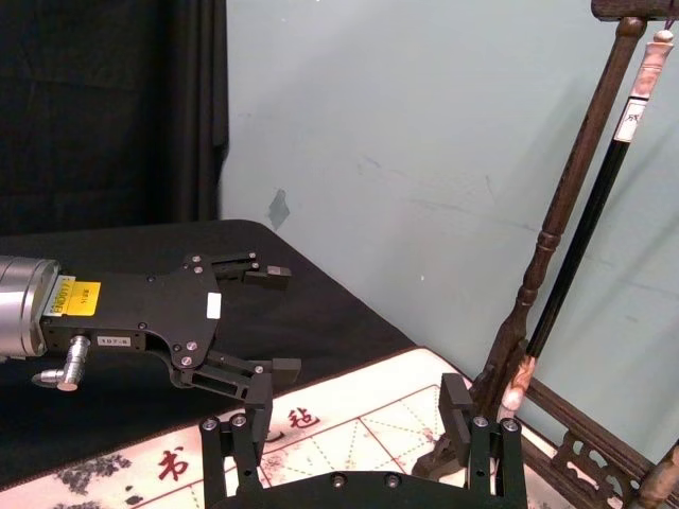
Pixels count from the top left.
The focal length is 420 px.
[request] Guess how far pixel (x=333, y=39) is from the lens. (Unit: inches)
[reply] It's roughly 21.6 inches from the lens.
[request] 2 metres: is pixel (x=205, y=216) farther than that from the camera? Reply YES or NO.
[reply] NO
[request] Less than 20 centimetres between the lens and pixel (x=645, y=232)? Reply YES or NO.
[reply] NO
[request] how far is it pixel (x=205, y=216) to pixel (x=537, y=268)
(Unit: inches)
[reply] Roughly 29.8 inches.
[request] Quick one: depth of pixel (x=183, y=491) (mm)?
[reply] The camera is 285 millimetres from pixel (x=183, y=491).
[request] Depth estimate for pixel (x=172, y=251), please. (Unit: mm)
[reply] Close to 614 millimetres.
